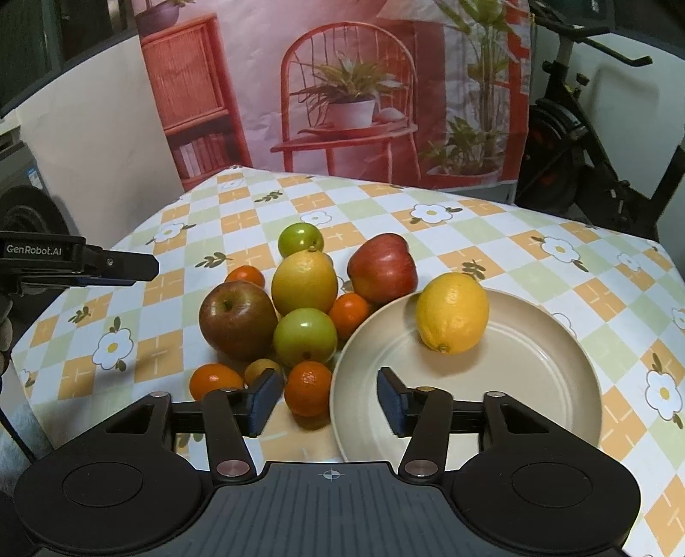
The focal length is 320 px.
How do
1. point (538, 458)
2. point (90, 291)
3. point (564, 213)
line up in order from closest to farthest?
point (538, 458)
point (90, 291)
point (564, 213)

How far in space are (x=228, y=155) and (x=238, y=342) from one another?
0.75 m

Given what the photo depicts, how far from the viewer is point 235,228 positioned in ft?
1.40

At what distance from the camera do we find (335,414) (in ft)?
0.61

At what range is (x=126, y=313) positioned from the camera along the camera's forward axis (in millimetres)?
324

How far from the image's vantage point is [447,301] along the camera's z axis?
0.686ft

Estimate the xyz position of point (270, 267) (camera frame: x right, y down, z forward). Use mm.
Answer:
(-63, -36, 352)

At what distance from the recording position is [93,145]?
0.85 meters

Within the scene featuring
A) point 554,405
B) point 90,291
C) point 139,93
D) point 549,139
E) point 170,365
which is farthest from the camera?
point 549,139

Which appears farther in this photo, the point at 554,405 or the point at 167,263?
the point at 167,263

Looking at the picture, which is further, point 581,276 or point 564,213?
point 564,213

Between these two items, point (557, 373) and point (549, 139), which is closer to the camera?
point (557, 373)

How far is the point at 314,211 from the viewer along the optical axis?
43.5 centimetres

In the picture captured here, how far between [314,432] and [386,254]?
0.476 feet

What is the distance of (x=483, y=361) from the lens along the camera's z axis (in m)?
0.22

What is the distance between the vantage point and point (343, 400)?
201mm

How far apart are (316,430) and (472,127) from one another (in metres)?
1.10

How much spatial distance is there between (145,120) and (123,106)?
0.367 ft

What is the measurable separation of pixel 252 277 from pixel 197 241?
0.17 metres

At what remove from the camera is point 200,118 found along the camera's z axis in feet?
2.30

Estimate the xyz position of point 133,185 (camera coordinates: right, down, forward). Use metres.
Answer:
(-0.743, -0.438, 1.011)

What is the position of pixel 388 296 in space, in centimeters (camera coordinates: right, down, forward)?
(4.8, -0.3, 25.0)

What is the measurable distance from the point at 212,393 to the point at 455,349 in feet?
0.55
